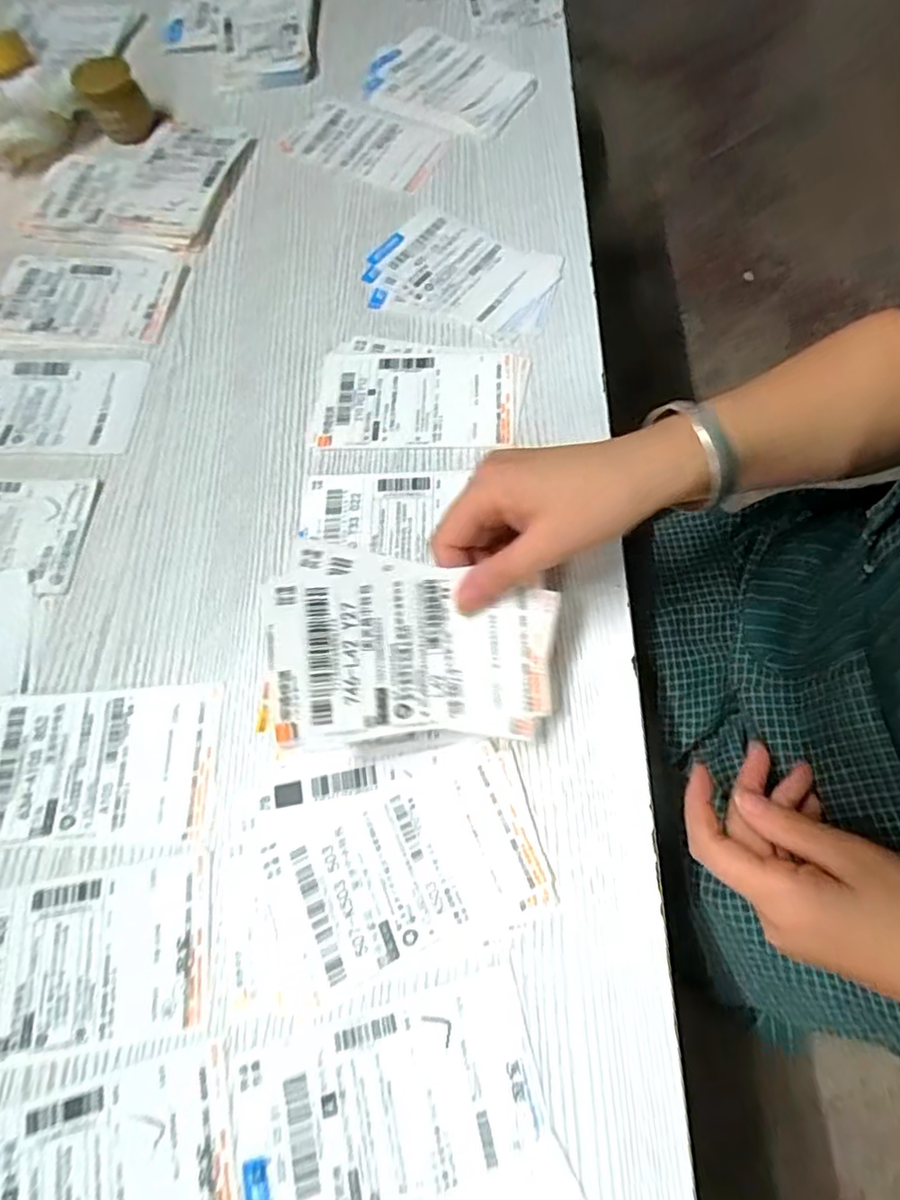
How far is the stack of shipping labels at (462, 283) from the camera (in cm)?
45.3
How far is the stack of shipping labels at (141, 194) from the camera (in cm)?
48.7
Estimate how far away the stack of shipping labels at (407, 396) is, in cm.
41.1
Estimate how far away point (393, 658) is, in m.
0.292
